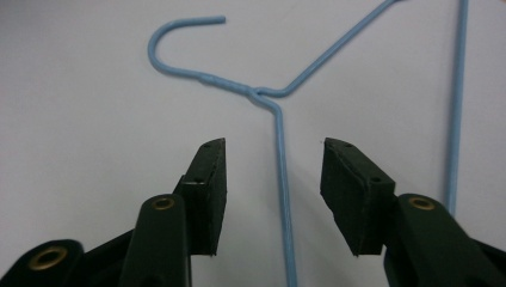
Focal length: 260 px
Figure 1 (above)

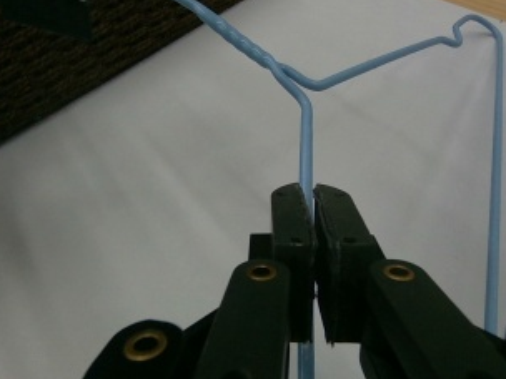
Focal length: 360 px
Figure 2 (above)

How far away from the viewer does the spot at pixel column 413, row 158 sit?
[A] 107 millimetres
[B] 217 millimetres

[B] 217 millimetres

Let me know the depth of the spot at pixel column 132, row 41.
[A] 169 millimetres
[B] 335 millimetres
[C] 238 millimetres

[B] 335 millimetres

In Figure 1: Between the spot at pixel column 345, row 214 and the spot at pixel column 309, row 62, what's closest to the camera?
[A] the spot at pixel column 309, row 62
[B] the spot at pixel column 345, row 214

[B] the spot at pixel column 345, row 214

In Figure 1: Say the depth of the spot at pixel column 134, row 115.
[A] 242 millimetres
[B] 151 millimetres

[B] 151 millimetres

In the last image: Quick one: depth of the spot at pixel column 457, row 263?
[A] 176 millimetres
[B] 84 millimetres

[A] 176 millimetres

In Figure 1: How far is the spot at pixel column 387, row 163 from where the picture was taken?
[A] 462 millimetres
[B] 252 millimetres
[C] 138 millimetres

[C] 138 millimetres

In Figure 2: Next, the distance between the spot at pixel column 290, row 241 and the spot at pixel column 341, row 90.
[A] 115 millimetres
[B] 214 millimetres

[B] 214 millimetres

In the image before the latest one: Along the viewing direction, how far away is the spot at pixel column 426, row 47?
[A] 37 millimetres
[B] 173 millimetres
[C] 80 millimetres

[B] 173 millimetres

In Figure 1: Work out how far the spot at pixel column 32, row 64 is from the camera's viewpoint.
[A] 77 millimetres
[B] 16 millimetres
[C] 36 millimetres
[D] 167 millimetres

[D] 167 millimetres

